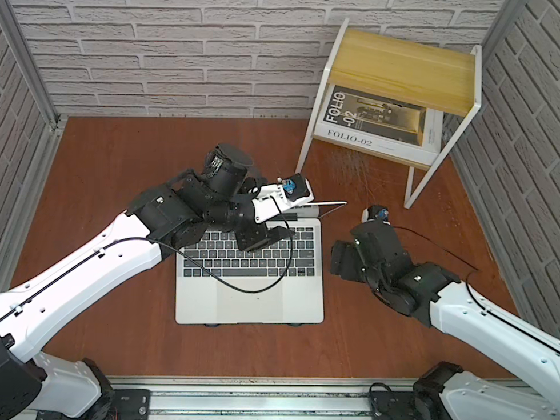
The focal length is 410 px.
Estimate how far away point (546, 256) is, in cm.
87.6
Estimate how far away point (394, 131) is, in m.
0.93
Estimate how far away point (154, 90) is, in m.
1.19
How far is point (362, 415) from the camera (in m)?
0.77
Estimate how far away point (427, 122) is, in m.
0.95
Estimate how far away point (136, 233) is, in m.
0.48
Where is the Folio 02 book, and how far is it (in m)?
(353, 115), 0.962 m
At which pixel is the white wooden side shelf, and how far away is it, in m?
(430, 75), 0.867 m
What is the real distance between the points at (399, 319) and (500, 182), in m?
0.45
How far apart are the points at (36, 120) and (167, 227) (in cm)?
88.0
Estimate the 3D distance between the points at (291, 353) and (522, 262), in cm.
58.2
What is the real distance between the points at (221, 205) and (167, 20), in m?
0.61
